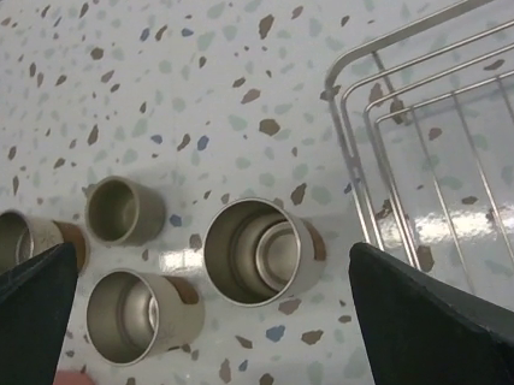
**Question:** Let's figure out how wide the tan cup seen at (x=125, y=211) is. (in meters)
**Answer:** 0.077 meters

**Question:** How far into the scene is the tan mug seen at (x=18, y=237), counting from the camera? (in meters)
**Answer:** 0.510 meters

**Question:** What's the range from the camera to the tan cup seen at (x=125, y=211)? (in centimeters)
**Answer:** 48.8 centimeters

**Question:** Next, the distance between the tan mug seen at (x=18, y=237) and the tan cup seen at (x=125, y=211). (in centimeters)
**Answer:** 12.6 centimeters

